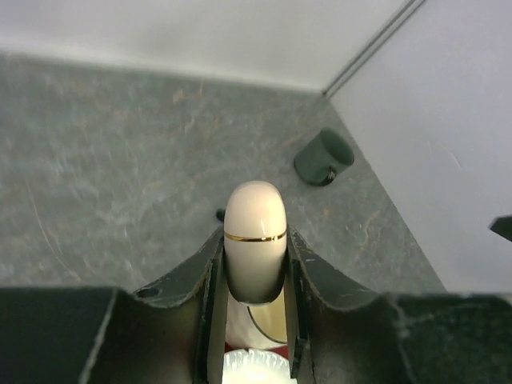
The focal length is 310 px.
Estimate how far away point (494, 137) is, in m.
0.663
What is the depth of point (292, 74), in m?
0.801
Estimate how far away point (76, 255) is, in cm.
34.6
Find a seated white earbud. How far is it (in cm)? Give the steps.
Position in the image: (254, 220)
Opposite edges: (255, 181), (255, 303)
Size in pixels = 303 - 181 = 122 px
Real size ≈ 4.7 cm
Distance from the camera = focal length · real size / size in pixels = 310 · 4.7 / 122 = 11.9 cm
